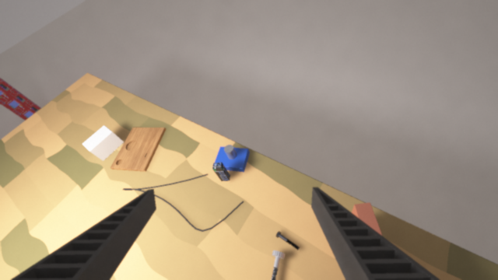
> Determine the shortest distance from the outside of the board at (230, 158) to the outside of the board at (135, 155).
16.8 centimeters
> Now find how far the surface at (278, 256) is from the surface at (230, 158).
20.4 centimeters
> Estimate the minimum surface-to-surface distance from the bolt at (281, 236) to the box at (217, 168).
13.9 centimeters
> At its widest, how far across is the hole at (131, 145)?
3.1 centimeters
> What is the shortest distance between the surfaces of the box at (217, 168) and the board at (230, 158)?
1.0 centimeters
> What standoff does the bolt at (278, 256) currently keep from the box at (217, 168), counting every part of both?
15.8 centimeters
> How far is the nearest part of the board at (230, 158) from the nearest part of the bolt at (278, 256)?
16.0 centimeters
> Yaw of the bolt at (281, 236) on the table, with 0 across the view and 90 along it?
37°
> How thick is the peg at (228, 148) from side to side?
1.9 centimeters
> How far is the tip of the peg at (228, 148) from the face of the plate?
2.7 centimeters
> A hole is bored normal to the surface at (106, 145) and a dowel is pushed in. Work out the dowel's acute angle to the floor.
0°
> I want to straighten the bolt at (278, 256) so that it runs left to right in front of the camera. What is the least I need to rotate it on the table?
73°
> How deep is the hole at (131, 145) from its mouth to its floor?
0.5 centimeters
